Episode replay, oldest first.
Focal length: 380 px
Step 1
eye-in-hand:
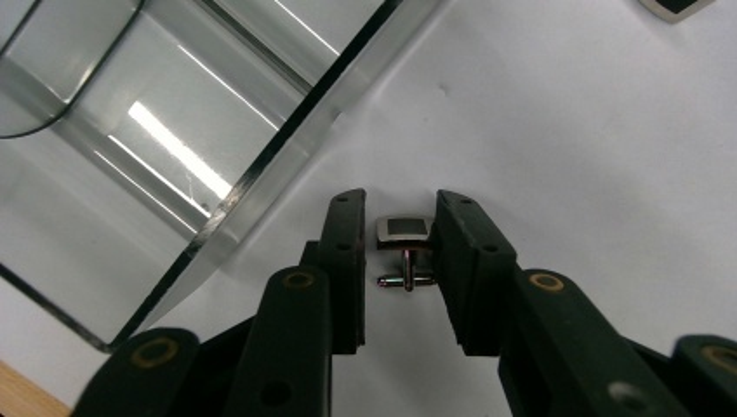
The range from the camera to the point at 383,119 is 10.6 centimeters.
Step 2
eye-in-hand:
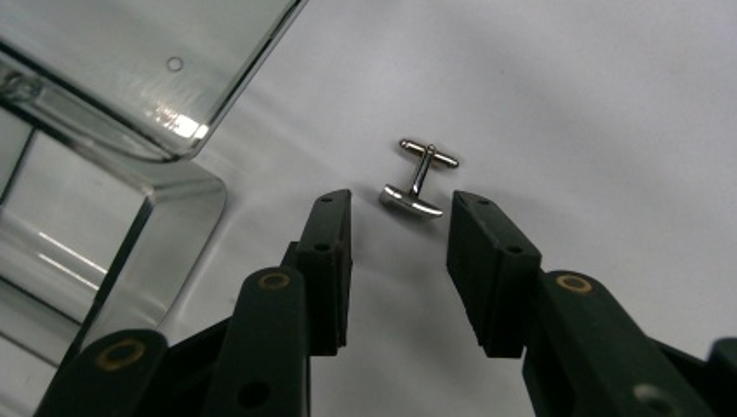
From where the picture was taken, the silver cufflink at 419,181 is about 10.8 centimeters away.
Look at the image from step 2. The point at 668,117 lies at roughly 10.5 centimeters from the camera.
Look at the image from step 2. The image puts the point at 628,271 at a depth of 11.2 centimeters.
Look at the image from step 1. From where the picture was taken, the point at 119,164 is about 10.7 centimeters away.
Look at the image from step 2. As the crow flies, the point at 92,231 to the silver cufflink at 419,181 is 10.1 centimeters.
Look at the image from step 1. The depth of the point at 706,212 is 10.9 centimeters.
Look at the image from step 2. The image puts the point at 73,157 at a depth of 11.2 centimeters.
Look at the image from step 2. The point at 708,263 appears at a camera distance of 11.1 centimeters.
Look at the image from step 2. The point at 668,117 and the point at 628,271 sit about 4.6 centimeters from each other.
